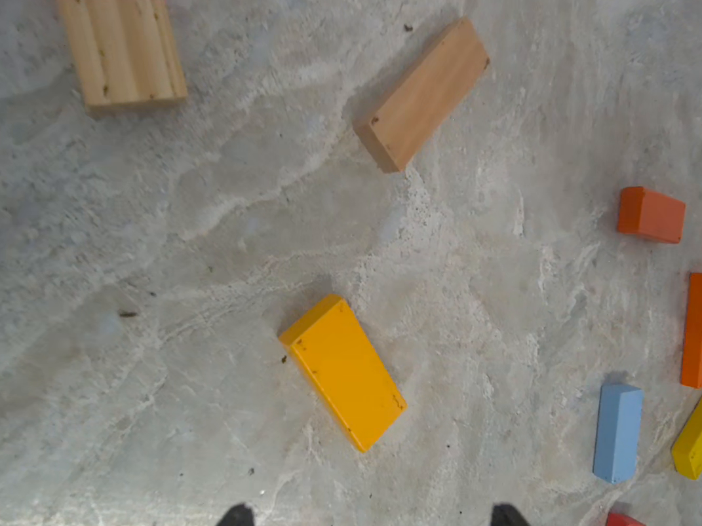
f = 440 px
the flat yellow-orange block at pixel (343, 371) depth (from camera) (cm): 18.1
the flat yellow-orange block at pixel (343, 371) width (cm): 2.8
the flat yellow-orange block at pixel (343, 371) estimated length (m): 0.062
